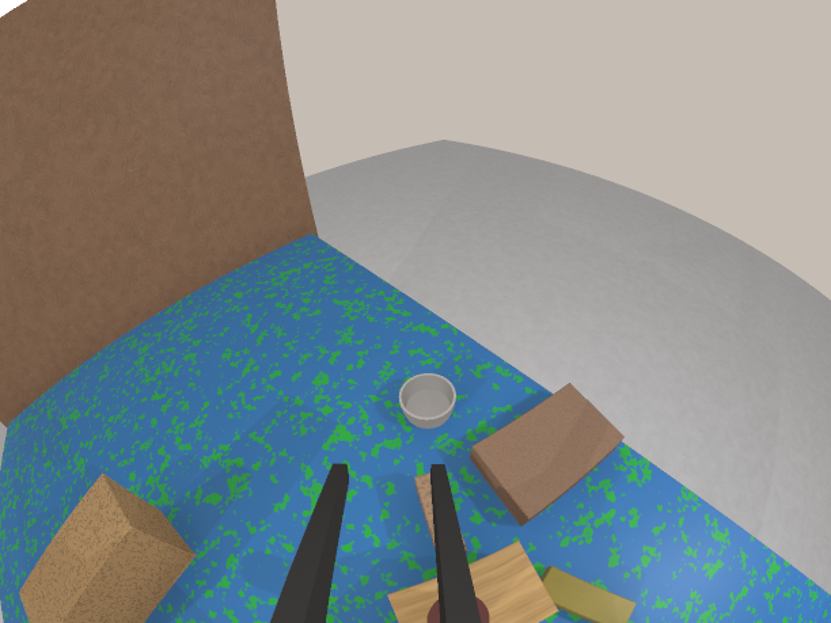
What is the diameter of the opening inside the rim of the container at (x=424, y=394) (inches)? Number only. 2
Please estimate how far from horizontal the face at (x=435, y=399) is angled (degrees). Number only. 1
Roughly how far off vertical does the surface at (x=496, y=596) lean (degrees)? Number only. 90
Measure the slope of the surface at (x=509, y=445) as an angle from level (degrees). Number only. 0
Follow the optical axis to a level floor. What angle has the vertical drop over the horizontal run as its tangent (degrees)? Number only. 40
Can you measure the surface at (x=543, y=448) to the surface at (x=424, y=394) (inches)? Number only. 5
